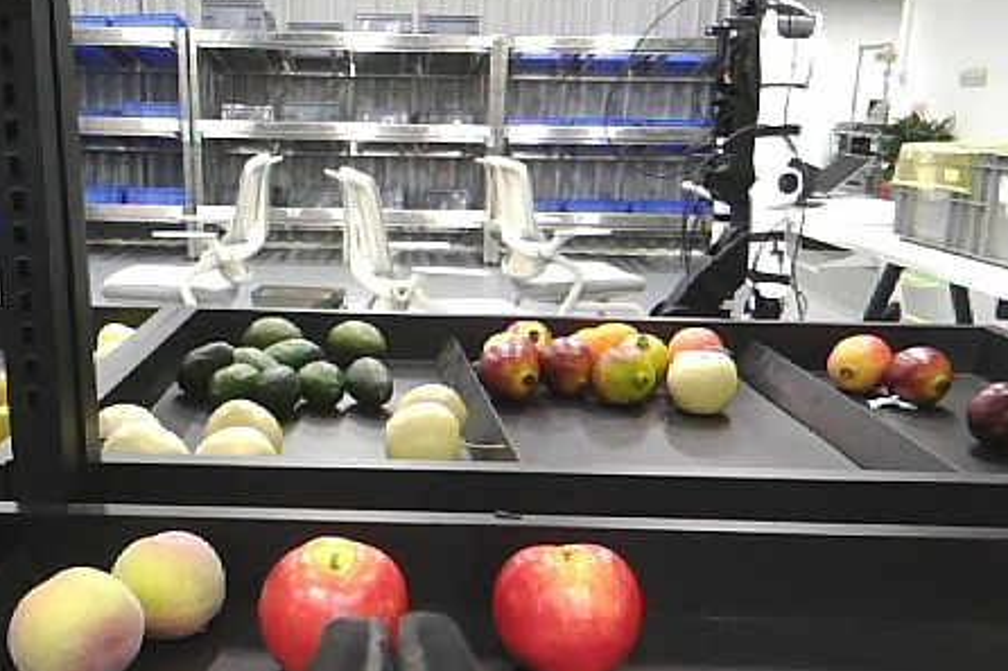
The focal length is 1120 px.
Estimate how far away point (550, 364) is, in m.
1.417
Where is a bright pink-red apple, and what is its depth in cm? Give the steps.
Position in the image: (566, 599)
Opposite edges: (493, 615), (642, 615)
Apparent span = 642 - 493 = 149 px
Real span ≈ 9.5 cm
Depth = focal length * real span / apparent span = 1120 * 9.5 / 149 = 71.4 cm
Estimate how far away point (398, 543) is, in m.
0.821
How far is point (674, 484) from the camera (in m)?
0.922
